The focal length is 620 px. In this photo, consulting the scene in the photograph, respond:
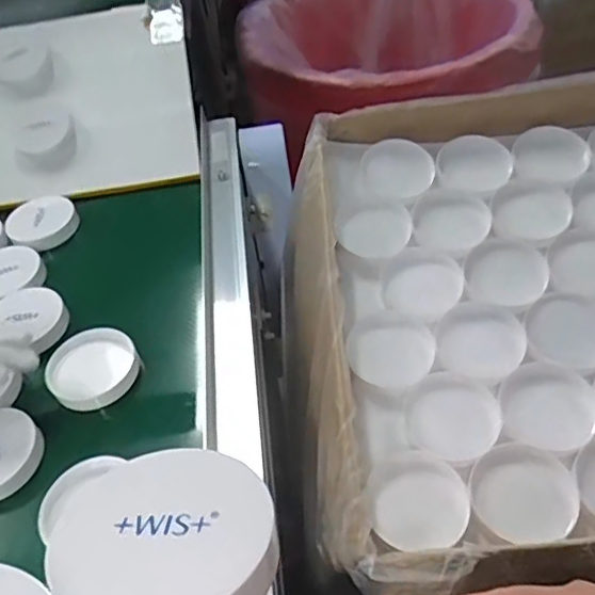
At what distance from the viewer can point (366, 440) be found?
0.504 m

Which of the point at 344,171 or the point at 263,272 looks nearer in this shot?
the point at 344,171

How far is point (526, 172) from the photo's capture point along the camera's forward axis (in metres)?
0.634

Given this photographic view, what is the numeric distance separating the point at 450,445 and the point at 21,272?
45.6cm

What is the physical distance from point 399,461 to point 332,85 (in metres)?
0.822

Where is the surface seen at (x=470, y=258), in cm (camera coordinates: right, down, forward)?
(16.8, -3.8, 59.7)

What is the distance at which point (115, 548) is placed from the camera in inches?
8.18

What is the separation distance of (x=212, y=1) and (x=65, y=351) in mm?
1180

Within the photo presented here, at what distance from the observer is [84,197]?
721mm

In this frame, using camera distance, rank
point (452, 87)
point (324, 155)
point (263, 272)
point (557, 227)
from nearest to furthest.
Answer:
point (557, 227) → point (324, 155) → point (263, 272) → point (452, 87)

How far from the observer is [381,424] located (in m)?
0.515

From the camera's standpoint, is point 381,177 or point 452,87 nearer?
point 381,177

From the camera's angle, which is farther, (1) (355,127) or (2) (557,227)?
(1) (355,127)

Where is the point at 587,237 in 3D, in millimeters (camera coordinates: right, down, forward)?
(278, -58, 590)

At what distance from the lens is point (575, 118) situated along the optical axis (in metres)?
0.695

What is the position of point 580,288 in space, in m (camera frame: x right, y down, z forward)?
(0.257, -0.008, 0.559)

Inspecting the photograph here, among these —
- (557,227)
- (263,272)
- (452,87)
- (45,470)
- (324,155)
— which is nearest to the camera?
(45,470)

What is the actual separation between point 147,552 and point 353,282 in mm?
419

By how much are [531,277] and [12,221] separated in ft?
1.839

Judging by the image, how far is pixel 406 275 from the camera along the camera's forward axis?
0.591 m

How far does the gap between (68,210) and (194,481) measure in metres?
0.559

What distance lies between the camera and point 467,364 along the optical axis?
53.2 cm

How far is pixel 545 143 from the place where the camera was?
2.167 feet
